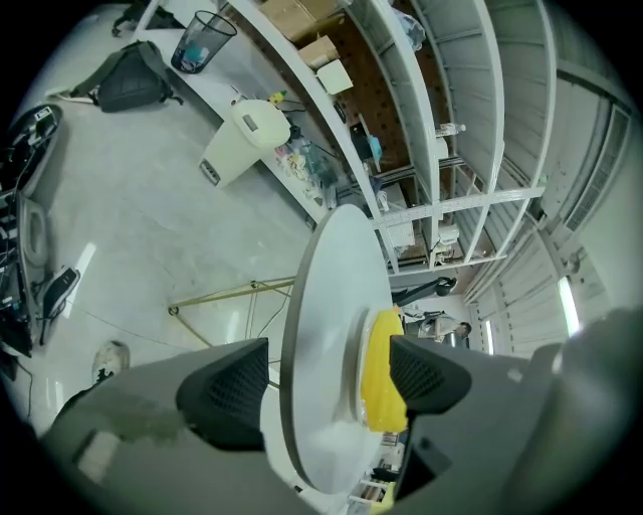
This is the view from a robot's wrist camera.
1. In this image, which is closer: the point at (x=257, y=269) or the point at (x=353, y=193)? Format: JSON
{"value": "point at (x=257, y=269)"}
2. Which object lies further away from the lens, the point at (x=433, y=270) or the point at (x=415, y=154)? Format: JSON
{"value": "point at (x=433, y=270)"}
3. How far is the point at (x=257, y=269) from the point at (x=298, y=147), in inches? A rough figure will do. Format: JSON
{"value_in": 34}
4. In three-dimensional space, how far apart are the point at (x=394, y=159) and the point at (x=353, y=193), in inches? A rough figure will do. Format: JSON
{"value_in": 20}
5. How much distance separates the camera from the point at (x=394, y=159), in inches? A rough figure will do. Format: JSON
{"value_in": 46}
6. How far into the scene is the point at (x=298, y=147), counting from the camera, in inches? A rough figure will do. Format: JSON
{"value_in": 35}
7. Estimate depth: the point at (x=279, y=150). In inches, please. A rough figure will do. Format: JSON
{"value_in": 31}
